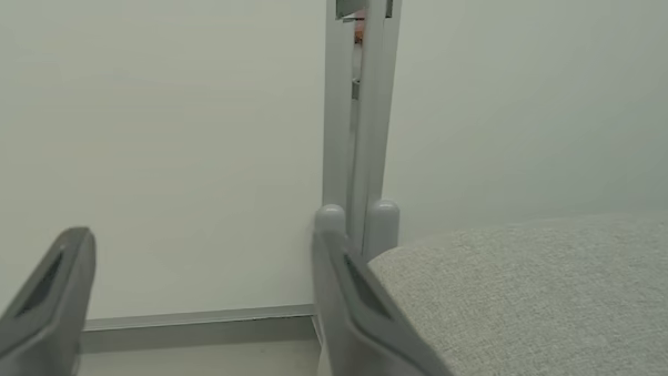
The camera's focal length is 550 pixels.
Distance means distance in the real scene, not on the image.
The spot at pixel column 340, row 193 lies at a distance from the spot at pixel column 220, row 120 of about 177 millimetres.
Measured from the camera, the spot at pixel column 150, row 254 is 670 millimetres away.
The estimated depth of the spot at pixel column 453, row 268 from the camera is 402 millimetres.
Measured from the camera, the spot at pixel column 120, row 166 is 610 millimetres away.
